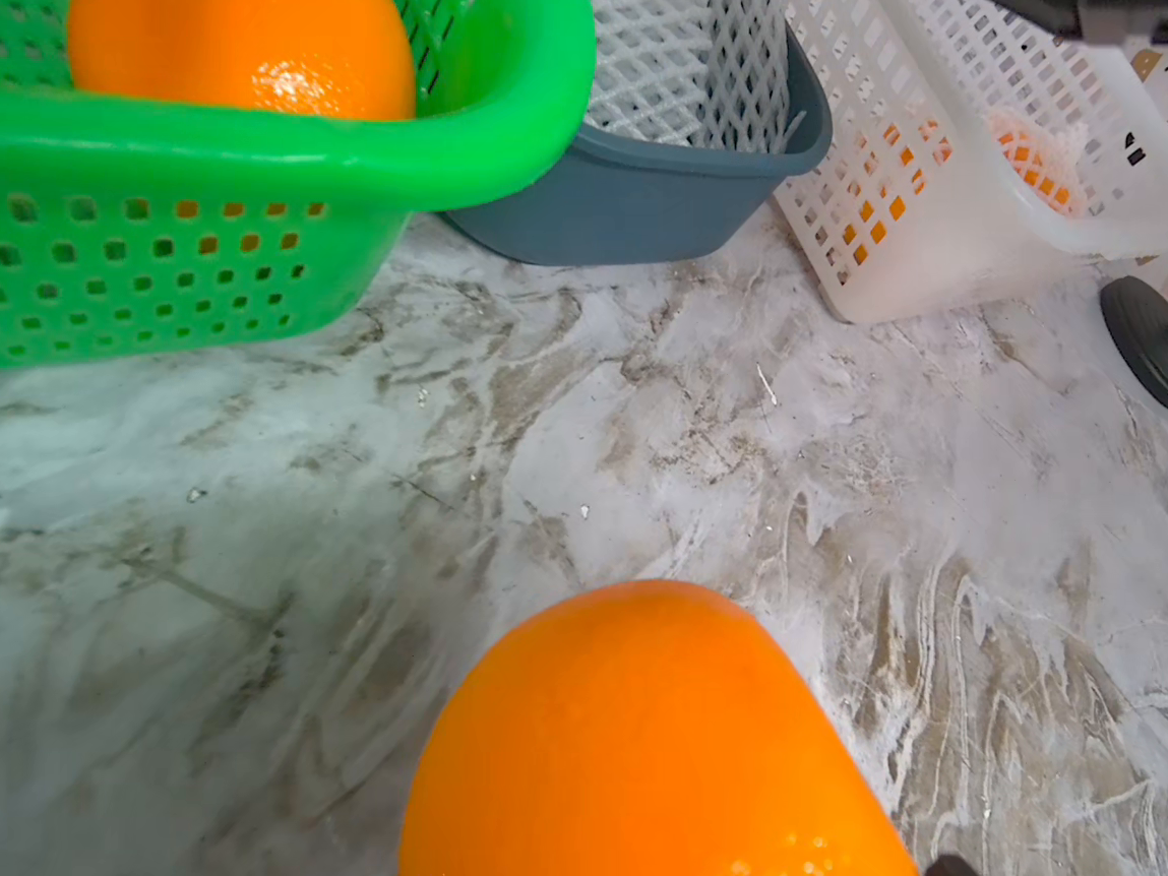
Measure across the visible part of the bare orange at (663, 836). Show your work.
True span ≈ 5.8 cm
Endpoints: (402, 836), (899, 836)
Span in pixels = 899 - 402 = 497 px
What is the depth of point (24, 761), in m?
0.130
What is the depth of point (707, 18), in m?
0.239
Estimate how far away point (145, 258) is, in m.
0.126
